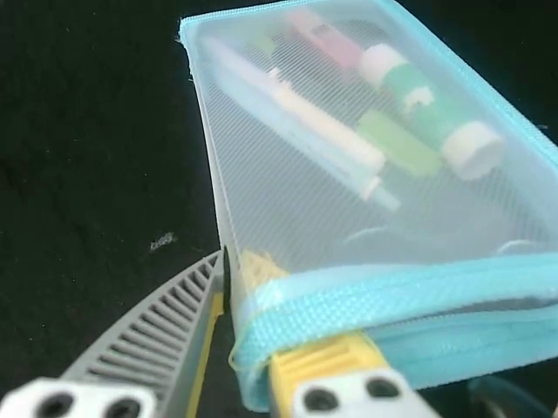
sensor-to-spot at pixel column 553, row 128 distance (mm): 242
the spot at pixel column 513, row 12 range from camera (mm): 238
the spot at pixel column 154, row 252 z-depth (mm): 256
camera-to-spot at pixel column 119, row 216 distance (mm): 255
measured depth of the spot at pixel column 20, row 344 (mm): 268
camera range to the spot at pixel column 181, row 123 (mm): 248
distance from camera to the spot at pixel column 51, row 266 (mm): 261
